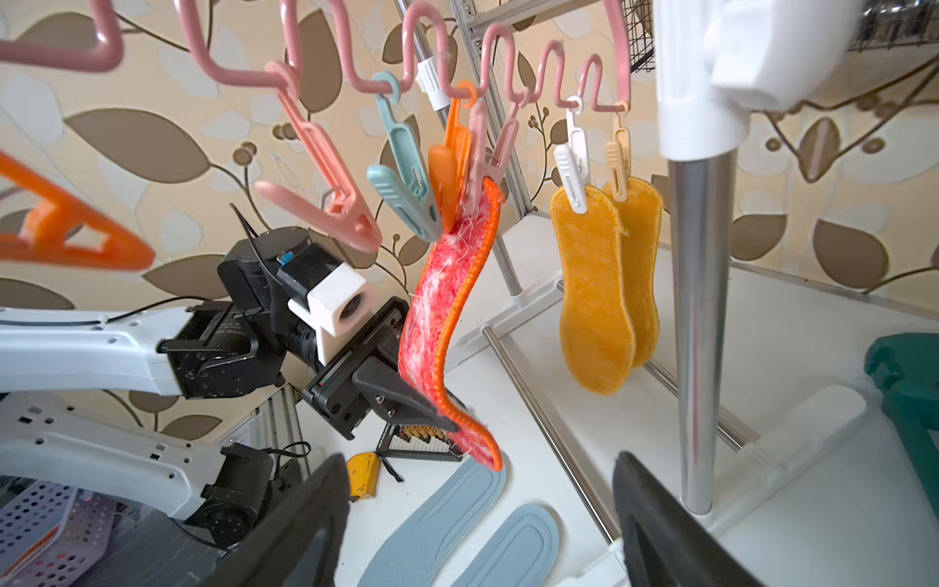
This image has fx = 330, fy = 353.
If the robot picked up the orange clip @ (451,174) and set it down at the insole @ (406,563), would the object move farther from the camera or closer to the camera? farther
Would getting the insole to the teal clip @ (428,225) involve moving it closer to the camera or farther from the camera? closer
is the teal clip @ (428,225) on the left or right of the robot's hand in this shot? left
